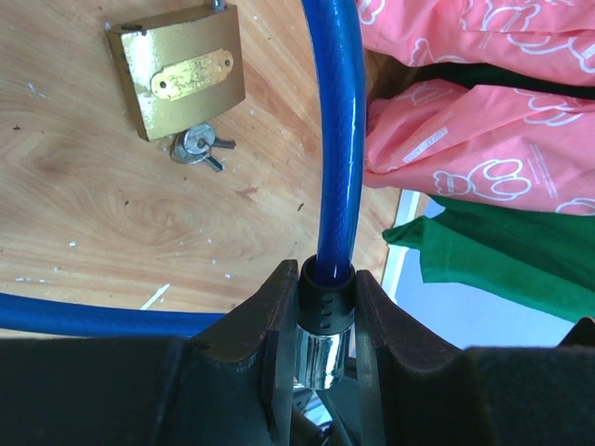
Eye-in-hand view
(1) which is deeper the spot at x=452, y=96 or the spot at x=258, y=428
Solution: The spot at x=452, y=96.
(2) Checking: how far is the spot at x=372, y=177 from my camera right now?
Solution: Roughly 341 millimetres.
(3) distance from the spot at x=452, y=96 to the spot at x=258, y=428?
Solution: Roughly 299 millimetres.
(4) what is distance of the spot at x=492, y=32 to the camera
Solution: Roughly 253 millimetres.
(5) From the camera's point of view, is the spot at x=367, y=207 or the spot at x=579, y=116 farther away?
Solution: The spot at x=367, y=207.
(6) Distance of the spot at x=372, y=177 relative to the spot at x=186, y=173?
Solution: Roughly 162 millimetres.
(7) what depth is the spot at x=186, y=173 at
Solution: Roughly 244 millimetres.
